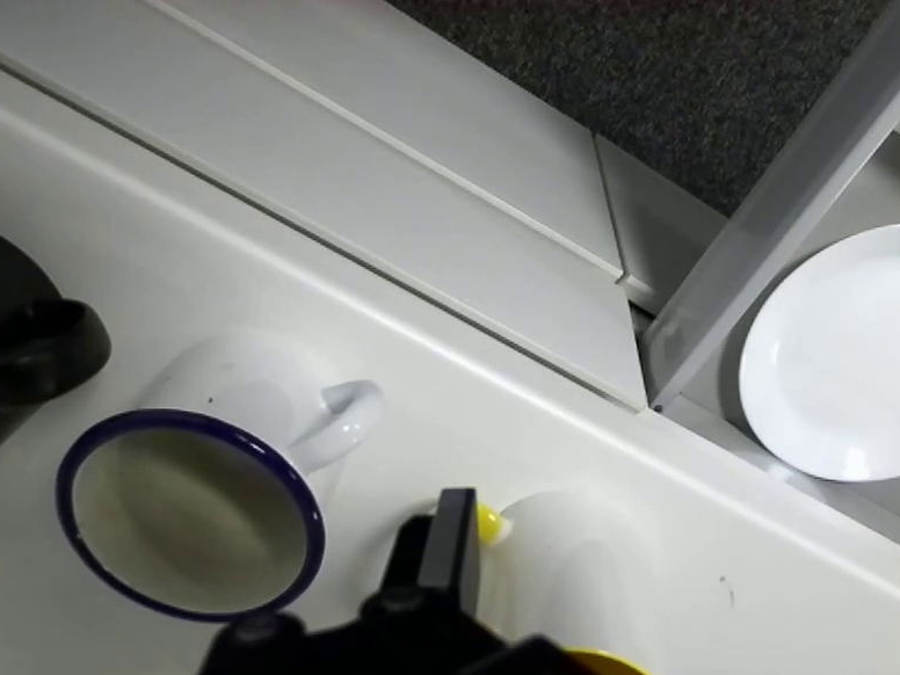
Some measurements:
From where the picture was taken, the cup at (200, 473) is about 349 millimetres away.
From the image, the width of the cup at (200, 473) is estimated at 78 millimetres.
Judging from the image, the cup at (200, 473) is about 112 millimetres long.
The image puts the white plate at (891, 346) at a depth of 533 millimetres.
